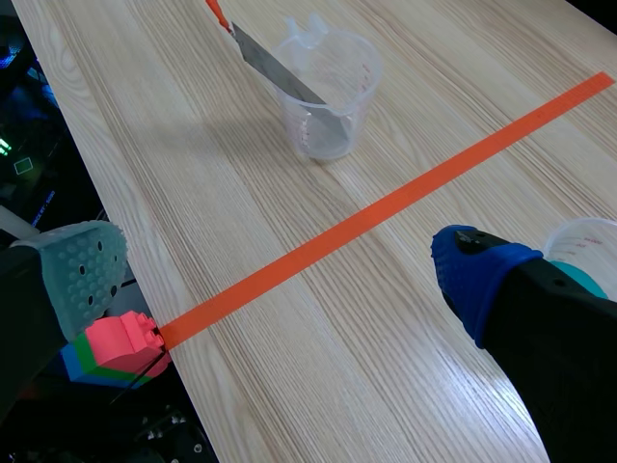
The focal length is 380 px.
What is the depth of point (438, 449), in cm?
27.1
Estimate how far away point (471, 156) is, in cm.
37.8
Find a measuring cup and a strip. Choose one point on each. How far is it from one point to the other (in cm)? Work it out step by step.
Measuring cup: at (335, 62), depth ≈ 35.6 cm
Strip: at (266, 279), depth ≈ 32.6 cm
Difference in the image plane ≈ 21.1 cm
Depth difference = 35.6 - 32.6 = 3.0 cm
Distance = √(difference in the image plane² + depth difference²) = √(21.1² + 3.0²) = 21.3 cm
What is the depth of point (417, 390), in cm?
28.8
